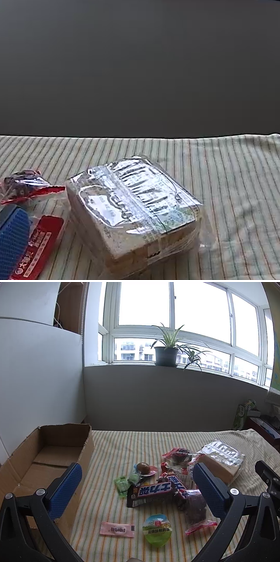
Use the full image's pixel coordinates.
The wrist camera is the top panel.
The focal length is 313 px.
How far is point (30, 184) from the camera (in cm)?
24.5
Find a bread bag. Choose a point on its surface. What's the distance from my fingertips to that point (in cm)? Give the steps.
Where the fingertips would meet: pixel (158, 206), depth ≈ 12.9 cm
Bread bag: pixel (136, 214), depth ≈ 21.3 cm
Forward = object depth - fingertip depth = 21.3 - 12.9 = 8.4 cm
Right of the fingertips ≈ -1.5 cm
Down from the fingertips ≈ 2.9 cm
Distance = √(forward² + right² + down²) = √(8.4² + (-1.5)² + 2.9²) = 9.0 cm
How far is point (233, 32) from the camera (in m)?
0.75
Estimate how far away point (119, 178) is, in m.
0.26
